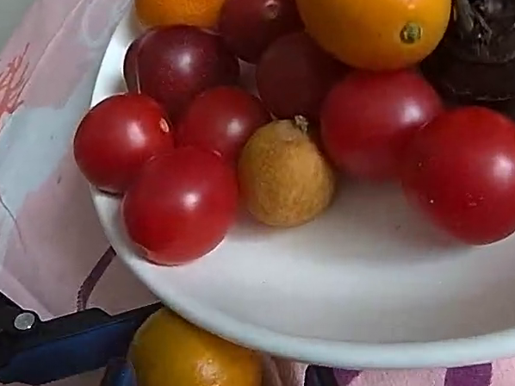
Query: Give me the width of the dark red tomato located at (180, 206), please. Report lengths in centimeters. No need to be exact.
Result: 3
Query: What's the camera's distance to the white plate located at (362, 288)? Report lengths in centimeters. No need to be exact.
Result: 12
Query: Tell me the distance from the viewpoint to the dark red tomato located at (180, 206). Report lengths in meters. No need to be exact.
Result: 0.13
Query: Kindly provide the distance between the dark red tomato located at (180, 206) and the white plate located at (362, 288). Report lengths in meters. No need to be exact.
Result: 0.05
